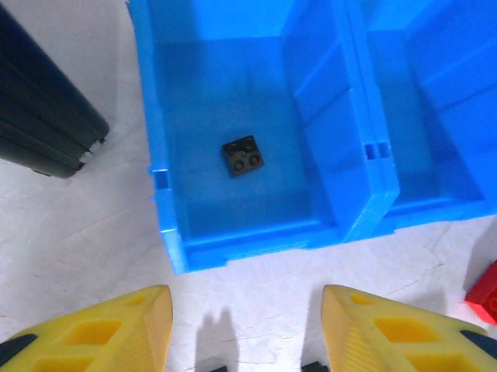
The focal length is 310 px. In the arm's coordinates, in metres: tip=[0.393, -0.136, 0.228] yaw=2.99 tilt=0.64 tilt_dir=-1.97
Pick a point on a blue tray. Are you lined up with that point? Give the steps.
Blue tray: at (159, 116)
Spot straight below the gripper: (211, 263)
Error right in the picture ≈ -0.038 m
Error up in the picture ≈ 0.094 m
Picture right, in the arm's axes = (cos(yaw), sin(yaw)) = (cos(2.99), sin(2.99)) = (-0.989, 0.151)
Picture up, in the arm's axes = (-sin(yaw), cos(yaw)) = (-0.151, -0.989)
Move = error right × picture right + error up × picture up = -0.038 × (-0.989, 0.151) + 0.094 × (-0.151, -0.989) = (0.023, -0.099) m
Goal = tip + move = (0.393, -0.136) + (0.023, -0.099) = (0.416, -0.235) m
Length of the move = √(0.023² + (-0.099)²) = 0.102 m
Lined up (within 0.02 m)? 0.102 ≥ 0.02, so no
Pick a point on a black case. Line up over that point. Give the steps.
Black case: at (39, 116)
Spot straight below the gripper: (211, 263)
Error right in the picture ≈ -0.105 m
Error up in the picture ≈ 0.089 m
Picture right, in the arm's axes = (cos(yaw), sin(yaw)) = (cos(2.99), sin(2.99)) = (-0.989, 0.151)
Picture up, in the arm's axes = (-sin(yaw), cos(yaw)) = (-0.151, -0.989)
Move = error right × picture right + error up × picture up = -0.105 × (-0.989, 0.151) + 0.089 × (-0.151, -0.989) = (0.090, -0.104) m
Goal = tip + move = (0.393, -0.136) + (0.090, -0.104) = (0.483, -0.240) m
Length of the move = √(0.090² + (-0.104)²) = 0.138 m
Lined up already (within 0.02 m)? 0.138 ≥ 0.02, so no
